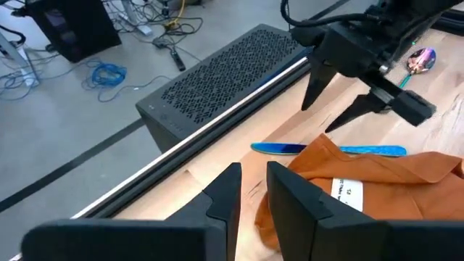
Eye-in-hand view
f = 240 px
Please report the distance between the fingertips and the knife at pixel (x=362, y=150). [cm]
The knife at pixel (x=362, y=150) is 30.2 centimetres away.
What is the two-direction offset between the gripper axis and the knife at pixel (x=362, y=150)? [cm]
It's 18.2 centimetres to the right and 8.9 centimetres down.
